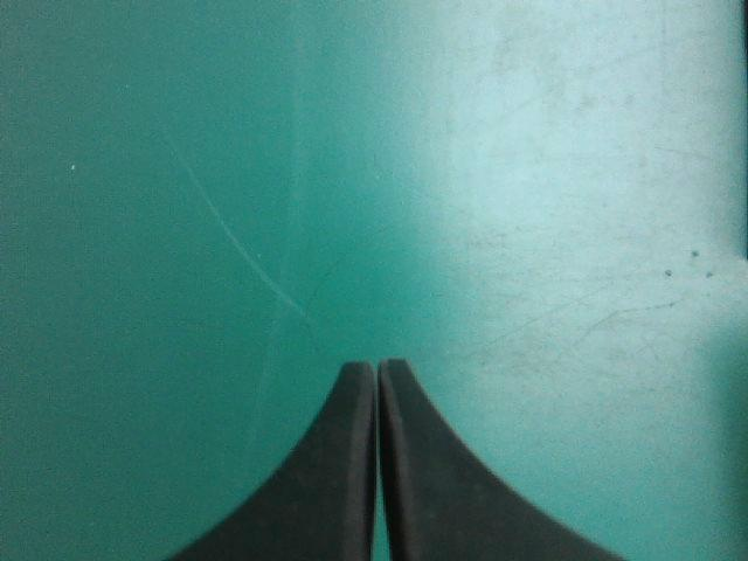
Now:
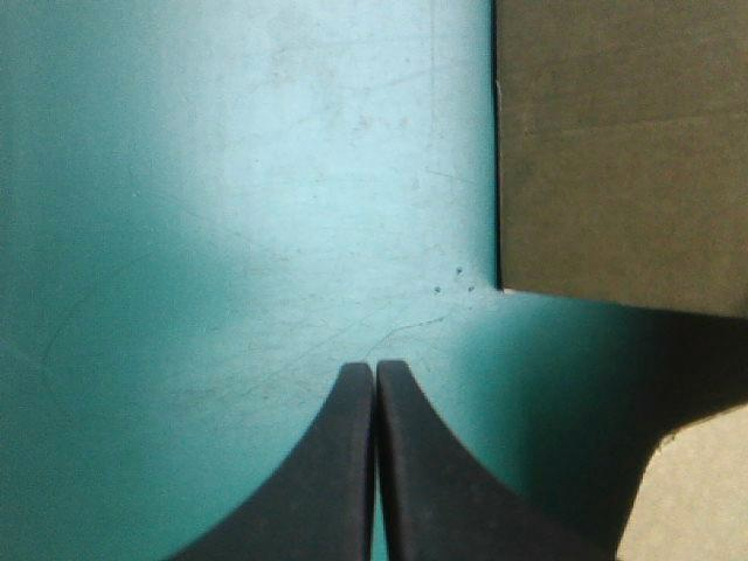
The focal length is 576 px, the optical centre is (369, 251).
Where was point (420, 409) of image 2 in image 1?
on the gripper
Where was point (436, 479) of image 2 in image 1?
on the gripper
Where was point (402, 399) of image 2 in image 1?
on the gripper
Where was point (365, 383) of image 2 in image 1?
on the gripper
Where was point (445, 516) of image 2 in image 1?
on the gripper
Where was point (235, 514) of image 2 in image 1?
on the gripper
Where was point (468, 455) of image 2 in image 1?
on the gripper
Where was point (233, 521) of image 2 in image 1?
on the gripper
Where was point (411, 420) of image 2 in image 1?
on the gripper
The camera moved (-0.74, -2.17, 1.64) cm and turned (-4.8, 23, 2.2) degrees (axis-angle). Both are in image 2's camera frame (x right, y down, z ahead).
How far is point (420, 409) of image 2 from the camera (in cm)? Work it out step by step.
In image 1: it moves with the camera, so can't triangulate
Estimated depth ≈ 9.5 cm
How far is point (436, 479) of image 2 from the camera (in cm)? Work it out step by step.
In image 1: it moves with the camera, so can't triangulate
Estimated depth ≈ 7.5 cm
